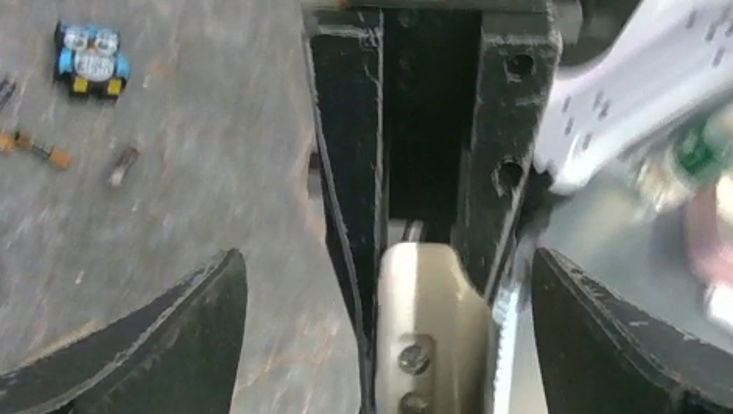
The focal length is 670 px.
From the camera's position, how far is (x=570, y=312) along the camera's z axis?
0.11 m

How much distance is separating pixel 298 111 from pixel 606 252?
0.39 metres

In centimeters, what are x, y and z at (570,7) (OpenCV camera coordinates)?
(8.5, -8.3, 27.3)

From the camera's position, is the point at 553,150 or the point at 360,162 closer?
the point at 360,162

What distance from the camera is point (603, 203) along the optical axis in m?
0.82

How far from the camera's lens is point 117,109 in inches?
21.60

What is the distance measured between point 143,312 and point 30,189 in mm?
422

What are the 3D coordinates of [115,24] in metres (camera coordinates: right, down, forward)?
(-0.220, -0.161, 0.593)

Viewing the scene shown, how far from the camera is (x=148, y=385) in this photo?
0.299 ft

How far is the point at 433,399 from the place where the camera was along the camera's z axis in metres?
0.12

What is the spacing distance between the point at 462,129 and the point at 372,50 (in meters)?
0.04

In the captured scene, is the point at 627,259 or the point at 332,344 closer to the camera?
the point at 332,344

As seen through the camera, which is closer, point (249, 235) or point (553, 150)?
point (553, 150)

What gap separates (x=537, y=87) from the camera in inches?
7.11

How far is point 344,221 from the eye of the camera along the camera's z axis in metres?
0.20

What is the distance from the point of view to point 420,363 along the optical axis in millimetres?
115

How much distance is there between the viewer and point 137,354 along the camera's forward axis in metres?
0.09

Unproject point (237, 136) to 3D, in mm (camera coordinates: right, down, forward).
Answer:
(-113, -63, 596)

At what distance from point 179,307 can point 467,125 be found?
11.7cm

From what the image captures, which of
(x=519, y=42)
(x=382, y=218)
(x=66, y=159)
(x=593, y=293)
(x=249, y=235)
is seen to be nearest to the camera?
(x=593, y=293)

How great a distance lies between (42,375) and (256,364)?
42.5 centimetres

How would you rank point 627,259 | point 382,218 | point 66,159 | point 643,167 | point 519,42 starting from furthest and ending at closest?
point 643,167, point 627,259, point 66,159, point 382,218, point 519,42
